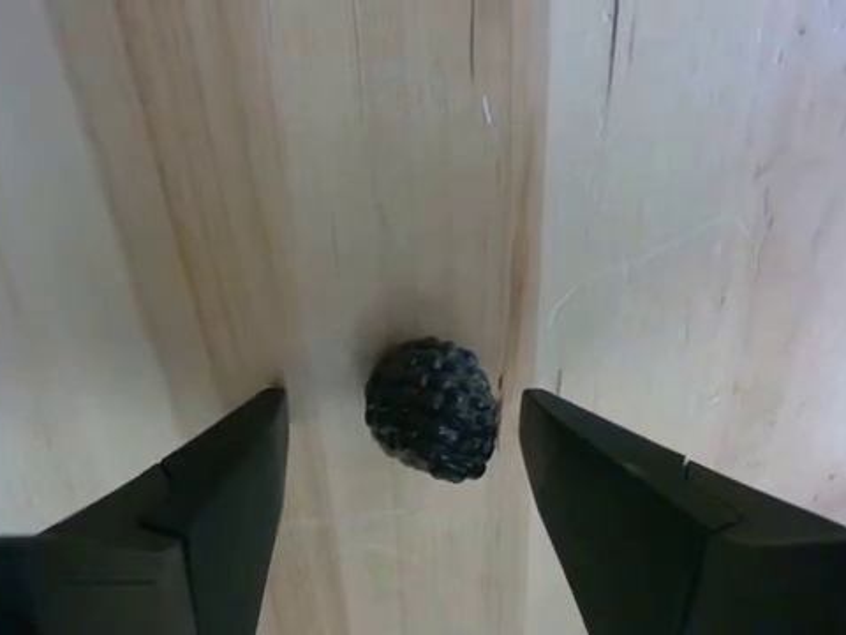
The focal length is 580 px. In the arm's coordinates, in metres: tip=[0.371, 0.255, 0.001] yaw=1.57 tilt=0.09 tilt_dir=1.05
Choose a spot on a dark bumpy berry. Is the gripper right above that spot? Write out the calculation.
Dark bumpy berry: pixel (432, 404)
Spot straight below the gripper: (419, 412)
Error right in the image ≈ 0.000 m
Error up in the image ≈ 0.009 m
Image right, in the arm's axes = (cos(yaw), sin(yaw)) = (cos(1.57), sin(1.57)) = (0.001, 1.000)
Image up, in the arm's axes = (-sin(yaw), cos(yaw)) = (-1.000, 0.001)
Move = error right × image right + error up × image up = 0.000 × (0.001, 1.000) + 0.009 × (-1.000, 0.001) = (-0.009, 0.000) m
Target = tip + move = (0.371, 0.255) + (-0.009, 0.000) = (0.362, 0.255) m
Length of the move = √((-0.009)² + 0.000²) = 0.009 m
Lined up (within 0.02 m)? 0.009 < 0.02, so yes
